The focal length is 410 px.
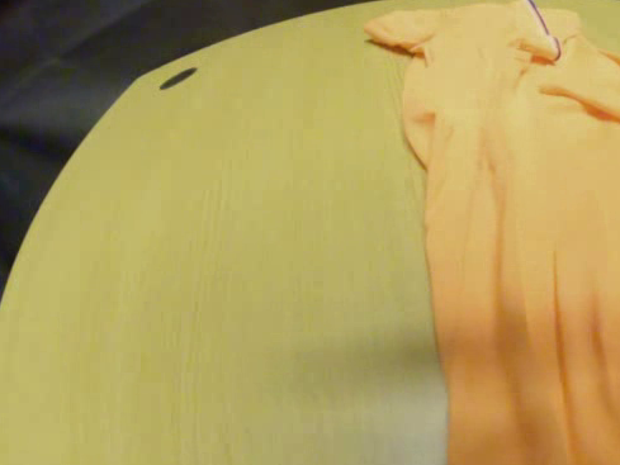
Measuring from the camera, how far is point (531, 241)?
162mm

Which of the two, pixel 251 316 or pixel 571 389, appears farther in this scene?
pixel 251 316

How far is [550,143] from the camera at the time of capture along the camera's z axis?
0.202 meters

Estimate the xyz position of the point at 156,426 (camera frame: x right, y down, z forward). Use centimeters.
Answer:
(-8.7, 9.8, 17.6)

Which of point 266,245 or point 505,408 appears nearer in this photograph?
point 505,408

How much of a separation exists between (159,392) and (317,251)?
0.116m

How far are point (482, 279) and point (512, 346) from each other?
37 mm

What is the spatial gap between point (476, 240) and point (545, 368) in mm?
74

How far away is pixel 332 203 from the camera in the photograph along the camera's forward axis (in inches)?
8.92

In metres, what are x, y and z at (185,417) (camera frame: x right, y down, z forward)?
(-0.067, 0.091, 0.172)

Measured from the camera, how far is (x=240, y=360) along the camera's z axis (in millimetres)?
181

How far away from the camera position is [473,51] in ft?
0.939

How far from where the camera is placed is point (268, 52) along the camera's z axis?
1.569 ft

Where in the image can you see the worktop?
(211, 311)

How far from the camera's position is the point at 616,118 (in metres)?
0.203

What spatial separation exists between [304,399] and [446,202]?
0.411 feet

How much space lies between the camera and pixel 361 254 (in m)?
0.195

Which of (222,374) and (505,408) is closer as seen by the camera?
(505,408)
